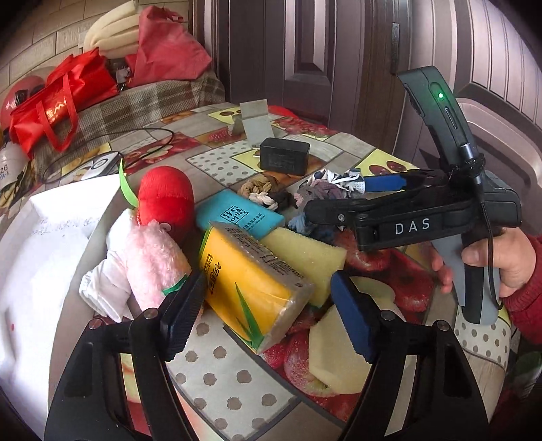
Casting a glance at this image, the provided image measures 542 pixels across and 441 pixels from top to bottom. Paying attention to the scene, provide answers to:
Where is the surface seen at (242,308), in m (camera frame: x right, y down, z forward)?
(-0.014, 0.046, 0.105)

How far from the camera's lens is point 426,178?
0.145 meters

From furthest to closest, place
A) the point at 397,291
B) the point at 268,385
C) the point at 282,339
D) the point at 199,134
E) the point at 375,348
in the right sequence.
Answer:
the point at 199,134 → the point at 397,291 → the point at 282,339 → the point at 268,385 → the point at 375,348

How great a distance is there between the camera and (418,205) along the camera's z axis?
0.094m

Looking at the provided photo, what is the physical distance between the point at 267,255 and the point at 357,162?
263 millimetres

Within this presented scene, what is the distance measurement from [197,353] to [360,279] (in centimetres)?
13.5

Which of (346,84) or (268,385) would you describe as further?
(346,84)

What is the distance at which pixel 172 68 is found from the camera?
47.3cm

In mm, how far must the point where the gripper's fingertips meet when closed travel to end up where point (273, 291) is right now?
35

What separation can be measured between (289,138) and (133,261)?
343 mm

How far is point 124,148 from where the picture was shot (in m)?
0.370

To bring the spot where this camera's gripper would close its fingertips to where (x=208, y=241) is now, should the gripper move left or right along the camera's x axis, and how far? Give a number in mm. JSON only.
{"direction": "left", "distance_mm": 36}

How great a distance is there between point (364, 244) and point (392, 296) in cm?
8.4

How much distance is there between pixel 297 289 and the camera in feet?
0.313

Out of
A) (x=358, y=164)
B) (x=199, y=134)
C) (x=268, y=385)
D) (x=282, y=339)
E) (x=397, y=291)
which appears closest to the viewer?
(x=268, y=385)

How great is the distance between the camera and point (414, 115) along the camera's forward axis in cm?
41.1

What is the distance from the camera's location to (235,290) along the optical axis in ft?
0.354

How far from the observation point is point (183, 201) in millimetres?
144

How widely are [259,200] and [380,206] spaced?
0.382 feet

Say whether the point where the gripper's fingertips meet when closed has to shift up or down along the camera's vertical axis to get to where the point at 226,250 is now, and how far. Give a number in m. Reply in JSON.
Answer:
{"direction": "up", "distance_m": 0.019}

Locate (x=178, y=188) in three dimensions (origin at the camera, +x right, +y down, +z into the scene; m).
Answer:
(-0.066, -0.025, 0.144)

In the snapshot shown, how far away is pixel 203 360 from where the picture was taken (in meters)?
0.108

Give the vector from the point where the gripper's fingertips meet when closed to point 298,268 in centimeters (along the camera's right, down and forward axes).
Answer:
(2.0, -0.4, 0.4)

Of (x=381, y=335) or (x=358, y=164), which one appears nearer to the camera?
(x=381, y=335)

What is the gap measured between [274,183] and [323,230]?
83 mm

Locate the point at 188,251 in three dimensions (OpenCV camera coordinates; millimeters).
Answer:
(-69, 25, 171)
